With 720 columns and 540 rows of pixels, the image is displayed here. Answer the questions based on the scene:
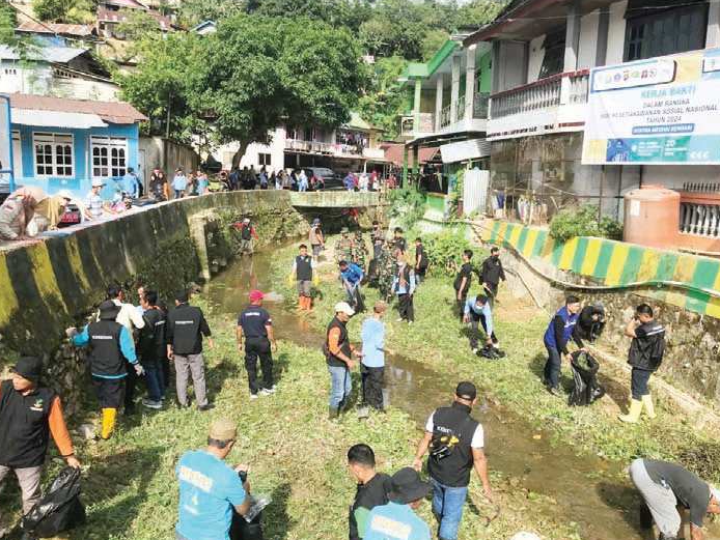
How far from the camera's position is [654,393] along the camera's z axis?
953 cm

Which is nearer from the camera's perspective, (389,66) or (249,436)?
(249,436)

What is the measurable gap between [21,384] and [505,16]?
17565 millimetres

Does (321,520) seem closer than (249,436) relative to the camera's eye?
Yes

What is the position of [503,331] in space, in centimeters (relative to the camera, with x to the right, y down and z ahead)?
(321, 137, 1279)

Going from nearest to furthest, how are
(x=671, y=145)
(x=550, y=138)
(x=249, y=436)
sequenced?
(x=249, y=436), (x=671, y=145), (x=550, y=138)

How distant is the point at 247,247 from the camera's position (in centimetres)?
2507

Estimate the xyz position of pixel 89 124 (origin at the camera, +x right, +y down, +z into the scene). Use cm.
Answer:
(-969, -521, 2090)

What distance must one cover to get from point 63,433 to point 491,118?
17.8m

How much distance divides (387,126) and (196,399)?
49925 mm

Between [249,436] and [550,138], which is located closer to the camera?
[249,436]

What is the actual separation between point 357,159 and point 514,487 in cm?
4462

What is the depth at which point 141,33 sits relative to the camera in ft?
151

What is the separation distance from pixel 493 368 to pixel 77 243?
7679 mm

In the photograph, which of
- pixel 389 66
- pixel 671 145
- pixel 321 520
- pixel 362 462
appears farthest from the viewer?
pixel 389 66

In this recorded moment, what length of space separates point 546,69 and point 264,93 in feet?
50.1

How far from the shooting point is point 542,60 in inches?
749

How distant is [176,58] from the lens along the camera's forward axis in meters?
32.1

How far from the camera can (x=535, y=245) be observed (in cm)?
1470

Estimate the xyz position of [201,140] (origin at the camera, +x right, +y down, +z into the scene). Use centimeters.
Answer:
(-1100, -903, 4038)

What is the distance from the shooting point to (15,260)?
7371mm

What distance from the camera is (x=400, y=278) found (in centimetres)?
1347

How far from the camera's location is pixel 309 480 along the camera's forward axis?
6891mm
